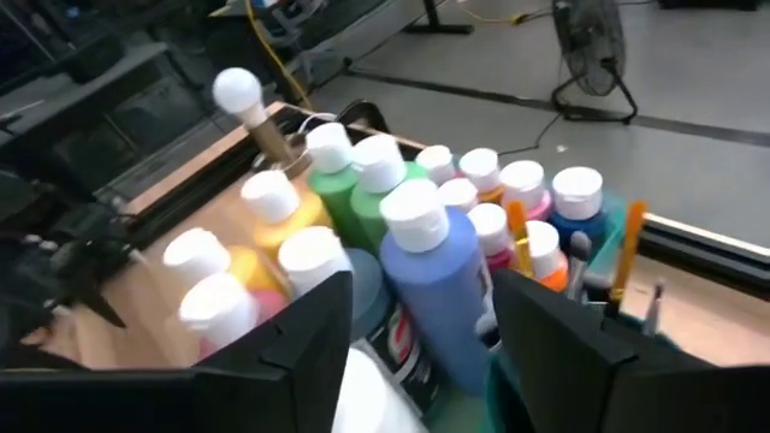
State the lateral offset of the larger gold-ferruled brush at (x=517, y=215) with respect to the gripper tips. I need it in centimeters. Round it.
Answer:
4cm to the right
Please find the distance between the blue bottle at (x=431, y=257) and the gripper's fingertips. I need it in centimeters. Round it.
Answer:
around 7cm
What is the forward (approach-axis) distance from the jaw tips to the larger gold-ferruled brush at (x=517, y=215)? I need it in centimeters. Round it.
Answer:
around 6cm
